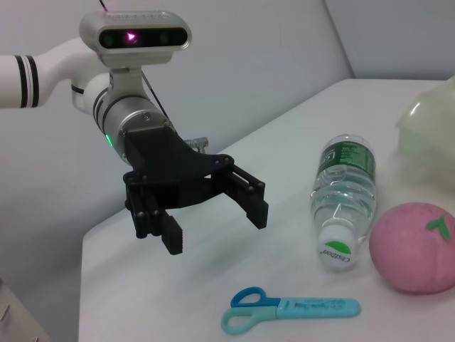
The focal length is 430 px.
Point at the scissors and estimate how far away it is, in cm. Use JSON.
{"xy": [288, 309], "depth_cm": 35.2}
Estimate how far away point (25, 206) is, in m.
0.76
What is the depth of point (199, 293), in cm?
44.6
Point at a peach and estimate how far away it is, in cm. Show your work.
Pixel: (414, 246)
Edge pixels: (411, 202), (411, 293)
Span in pixels = 293 - 202 = 91 px
True span ≈ 6.4 cm
Distance = focal length × true span / span in pixels = 430 × 6.4 / 91 = 30.2 cm
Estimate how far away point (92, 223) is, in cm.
80.6
